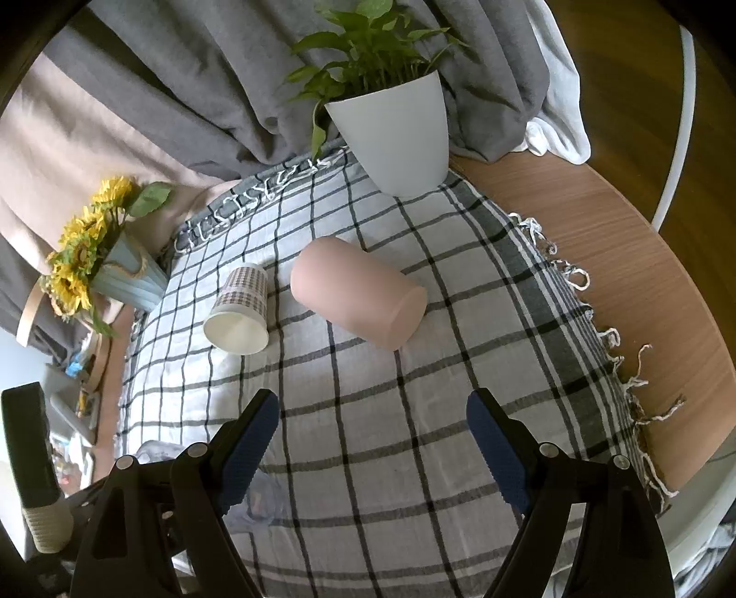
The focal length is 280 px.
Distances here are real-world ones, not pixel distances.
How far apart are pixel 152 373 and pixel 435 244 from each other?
0.46 meters

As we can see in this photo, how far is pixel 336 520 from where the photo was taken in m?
0.18

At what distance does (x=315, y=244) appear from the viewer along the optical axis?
23.9 centimetres

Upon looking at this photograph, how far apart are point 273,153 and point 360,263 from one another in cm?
36.4

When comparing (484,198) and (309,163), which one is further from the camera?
(309,163)

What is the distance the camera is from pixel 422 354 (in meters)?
0.23

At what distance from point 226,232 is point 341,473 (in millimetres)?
466

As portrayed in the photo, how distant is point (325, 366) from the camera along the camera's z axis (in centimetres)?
25.8

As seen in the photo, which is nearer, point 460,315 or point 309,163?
point 460,315

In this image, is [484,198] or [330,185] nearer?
[484,198]

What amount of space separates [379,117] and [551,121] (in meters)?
0.28

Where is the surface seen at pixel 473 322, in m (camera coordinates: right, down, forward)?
(0.086, 0.006, 0.229)

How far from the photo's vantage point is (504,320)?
0.718 ft

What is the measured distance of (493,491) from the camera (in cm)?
15.8

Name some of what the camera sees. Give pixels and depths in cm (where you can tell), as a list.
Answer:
- paper cup (239, 308): 25.6 cm
- clear cup (258, 502)
- pink cup (359, 295): 21.3 cm

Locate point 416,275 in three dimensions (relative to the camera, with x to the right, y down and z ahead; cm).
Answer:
(4.3, -3.9, 27.3)

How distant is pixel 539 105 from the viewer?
10.02 inches

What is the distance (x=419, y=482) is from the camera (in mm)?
180
